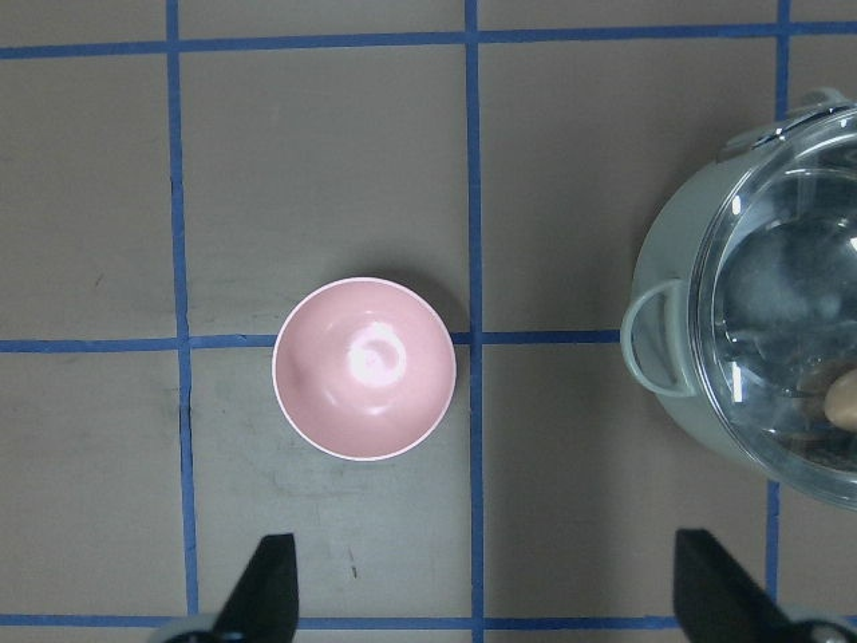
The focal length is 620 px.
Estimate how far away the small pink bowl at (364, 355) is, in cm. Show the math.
Real span ≈ 13.5 cm
Opposite edges: (363, 277), (363, 460)
Apparent span = 460 - 277 = 183 px
Depth = focal length · real span / apparent span = 620 · 13.5 / 183 = 45.7 cm
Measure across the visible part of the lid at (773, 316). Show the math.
Real span ≈ 19.7 cm
Opposite edges: (773, 139), (773, 474)
Apparent span = 474 - 139 = 335 px
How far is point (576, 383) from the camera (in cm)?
50.2
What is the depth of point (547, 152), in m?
0.493
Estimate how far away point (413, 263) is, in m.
0.502
